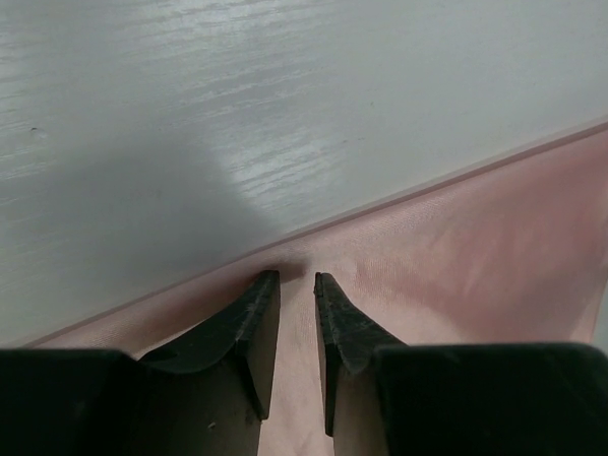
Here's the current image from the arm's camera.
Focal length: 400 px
Are the camera and the spot at pixel (450, 183) more than 40 cm apart?
no

Given the spot at pixel (92, 319) and the spot at pixel (405, 295), return the one closer to the camera. Answer in a sentence.
Pretty sure it's the spot at pixel (92, 319).

Need depth of the spot at pixel (283, 51) from the camera. Roughly is fine. Answer in a sentence.
Its depth is about 12 cm.

closer to camera: the spot at pixel (204, 443) or the spot at pixel (142, 181)? Answer in a sentence.
The spot at pixel (204, 443) is nearer the lens.

depth of the spot at pixel (242, 369)
Roughly is fine. Tell me briefly.
Looks like 9 cm.

